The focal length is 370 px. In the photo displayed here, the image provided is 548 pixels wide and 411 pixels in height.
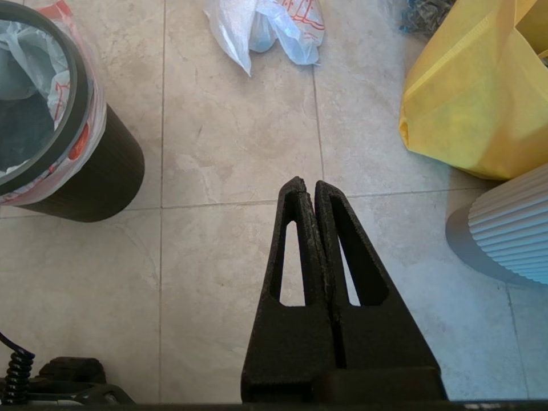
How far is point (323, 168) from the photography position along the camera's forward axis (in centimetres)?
68.6

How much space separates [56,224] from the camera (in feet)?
2.240

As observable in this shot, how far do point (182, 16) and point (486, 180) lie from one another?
679mm

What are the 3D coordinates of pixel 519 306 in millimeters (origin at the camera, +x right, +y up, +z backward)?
(419, -172, -610)

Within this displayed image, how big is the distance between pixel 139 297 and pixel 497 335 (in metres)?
0.613

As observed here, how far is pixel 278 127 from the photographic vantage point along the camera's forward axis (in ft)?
2.313

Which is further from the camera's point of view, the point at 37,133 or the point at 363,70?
the point at 363,70

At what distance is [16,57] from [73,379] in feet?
1.467

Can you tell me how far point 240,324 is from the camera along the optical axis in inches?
24.81

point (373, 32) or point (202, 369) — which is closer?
point (202, 369)

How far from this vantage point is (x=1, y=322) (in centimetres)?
64.5

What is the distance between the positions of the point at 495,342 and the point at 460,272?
0.407 ft

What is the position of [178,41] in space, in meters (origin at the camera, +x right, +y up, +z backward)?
(-0.191, 0.330, -0.748)

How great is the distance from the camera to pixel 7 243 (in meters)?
0.677

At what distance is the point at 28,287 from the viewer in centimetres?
65.6

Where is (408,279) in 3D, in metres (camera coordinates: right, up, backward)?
(0.234, -0.129, -0.633)

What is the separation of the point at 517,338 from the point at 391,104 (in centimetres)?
46.3

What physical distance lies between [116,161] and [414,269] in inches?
20.63

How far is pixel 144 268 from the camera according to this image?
2.160ft

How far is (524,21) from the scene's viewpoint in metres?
0.434
